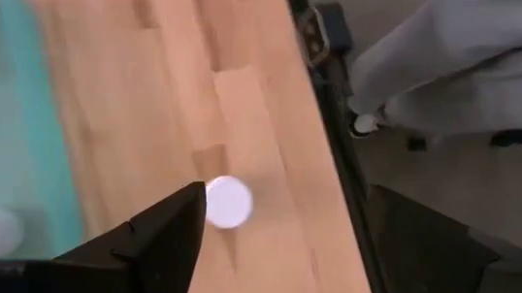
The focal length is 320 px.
If the end effector wanted to touch the round cap located at [234, 215], how should it shift along each of its own axes? Reply in plain English.
To get to the round cap located at [234, 215]: 3.4 cm left, 8.7 cm down and 12.6 cm forward.
